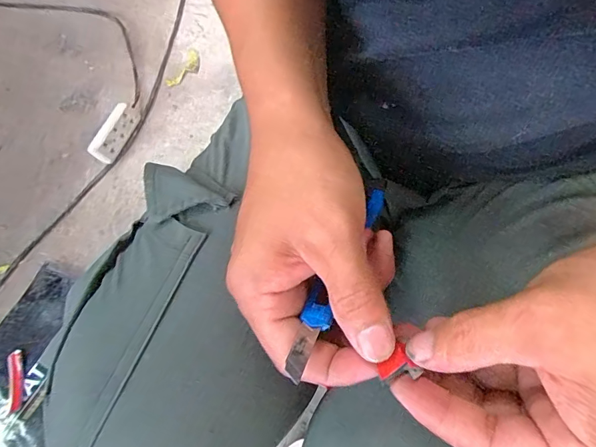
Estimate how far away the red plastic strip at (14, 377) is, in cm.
61.4
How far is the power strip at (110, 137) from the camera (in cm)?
75.4
